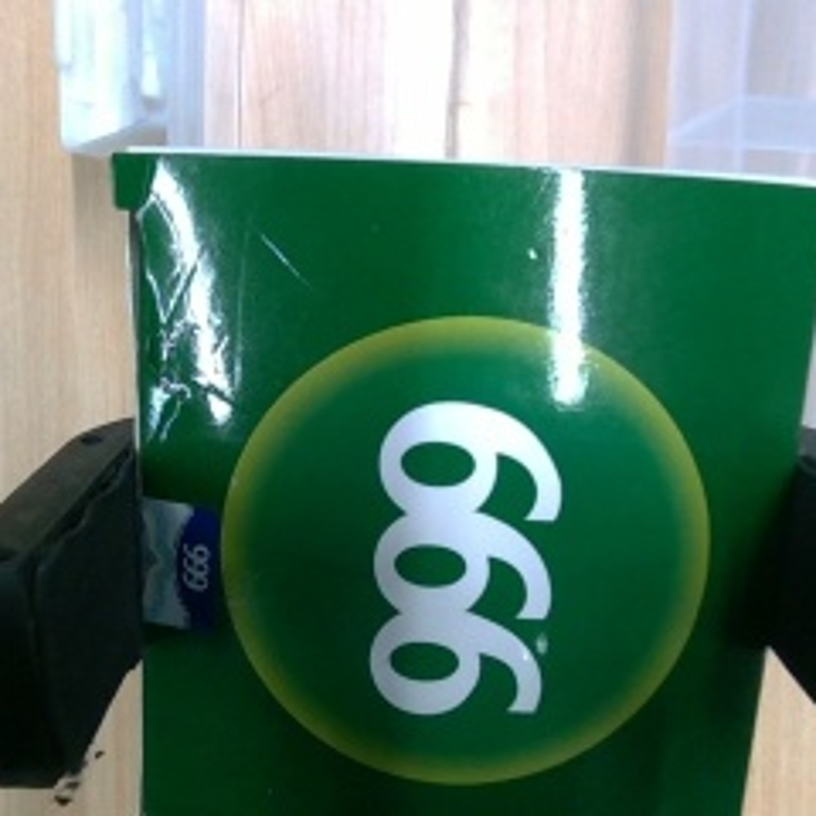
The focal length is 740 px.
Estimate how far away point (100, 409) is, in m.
0.27
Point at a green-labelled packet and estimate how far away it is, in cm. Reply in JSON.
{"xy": [474, 351], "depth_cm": 7.8}
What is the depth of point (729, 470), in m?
0.08
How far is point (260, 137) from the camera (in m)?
0.27
